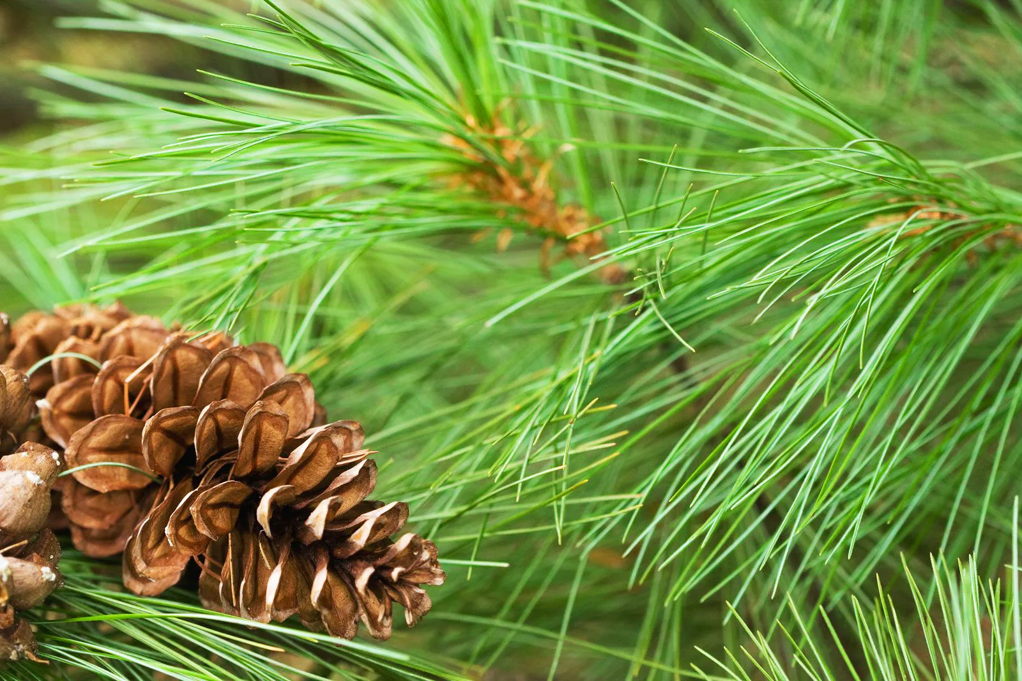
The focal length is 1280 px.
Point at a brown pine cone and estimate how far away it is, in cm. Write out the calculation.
Pixel: (277, 517)
Edge pixels: (142, 447), (430, 604)
Apparent size = √((430 - 142)² + (604 - 447)²) = 328 px
Actual size ≈ 8.5 cm
Depth = focal length × actual size / apparent size = 1280 × 8.5 / 328 = 33.2 cm
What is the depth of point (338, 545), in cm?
33.2
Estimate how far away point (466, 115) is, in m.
0.422
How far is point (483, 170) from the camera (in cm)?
42.4
